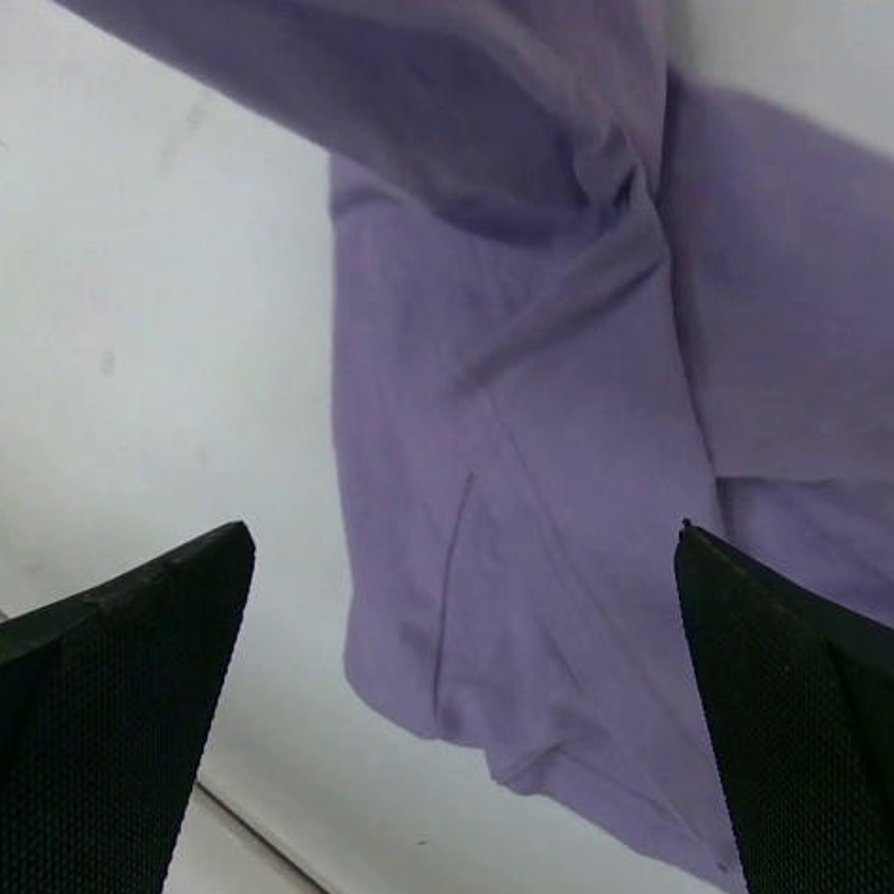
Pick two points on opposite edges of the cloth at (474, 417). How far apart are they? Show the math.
Actual size ≈ 23.3 cm
Opposite edges: (351, 613), (687, 80)
Size in pixels = √((687 - 351)² + (613 - 80)²) = 630 px
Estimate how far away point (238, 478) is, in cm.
32.8
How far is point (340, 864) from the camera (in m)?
0.318
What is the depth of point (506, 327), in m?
0.270
